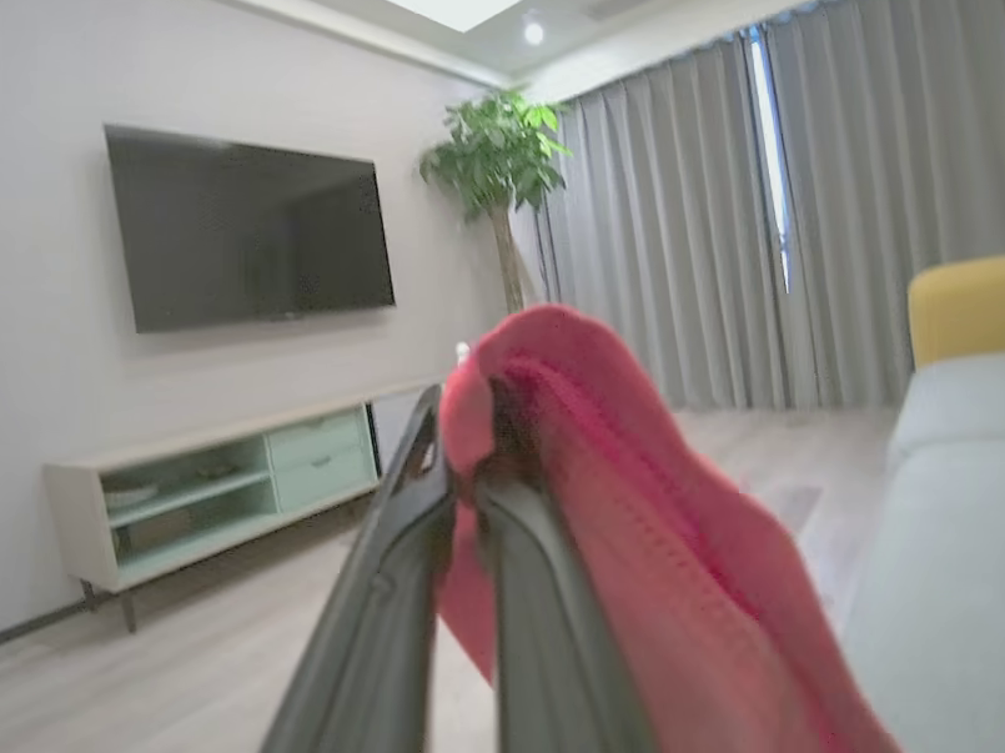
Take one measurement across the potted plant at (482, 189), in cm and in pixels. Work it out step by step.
Real size: about 67.4 cm
Edge pixels: (419, 168), (538, 208)
Size in pixels = sqrt((538 - 419)^2 + (208 - 168)^2) = 126 px
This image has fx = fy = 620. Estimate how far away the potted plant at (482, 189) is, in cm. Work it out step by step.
Distance from the camera = focal length * real size / size in pixels = 620 * 67.4 / 126 = 331.7 cm
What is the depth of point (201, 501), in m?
2.05
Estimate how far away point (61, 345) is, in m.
1.96
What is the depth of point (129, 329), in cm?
211.6
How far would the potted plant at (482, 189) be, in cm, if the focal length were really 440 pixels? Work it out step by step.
Distance from the camera = focal length * real size / size in pixels = 440 * 67.4 / 126 = 235.4 cm
